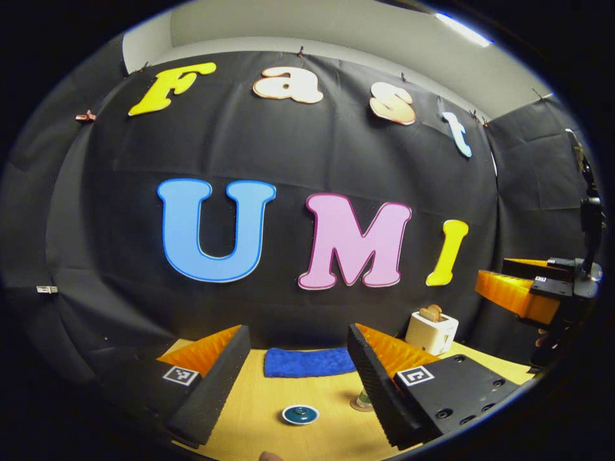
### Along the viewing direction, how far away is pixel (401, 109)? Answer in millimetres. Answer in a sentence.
Pixel (401, 109) is at a depth of 594mm.

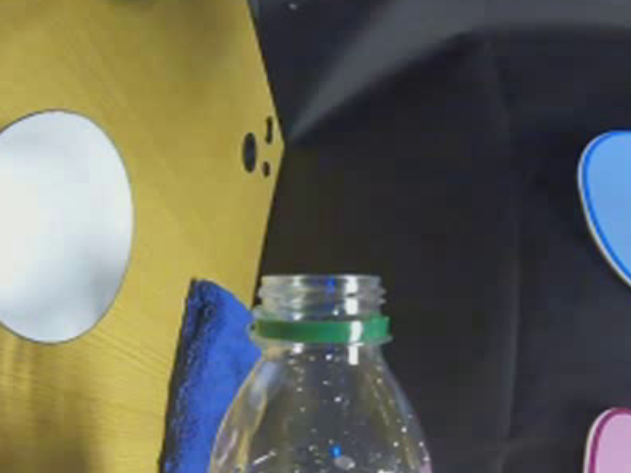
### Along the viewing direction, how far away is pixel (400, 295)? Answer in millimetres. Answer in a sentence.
Pixel (400, 295) is at a depth of 607mm.

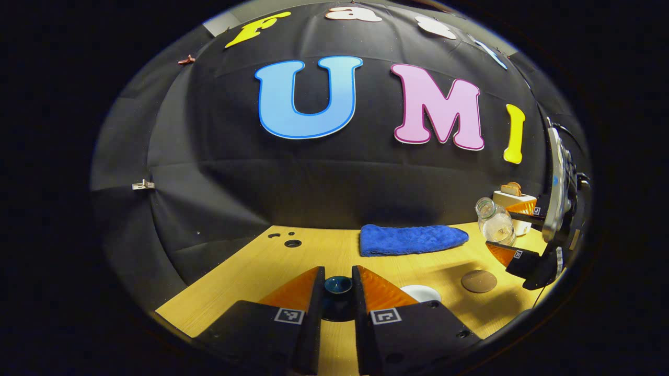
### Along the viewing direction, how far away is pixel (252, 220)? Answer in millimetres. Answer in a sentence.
Pixel (252, 220) is at a depth of 570mm.

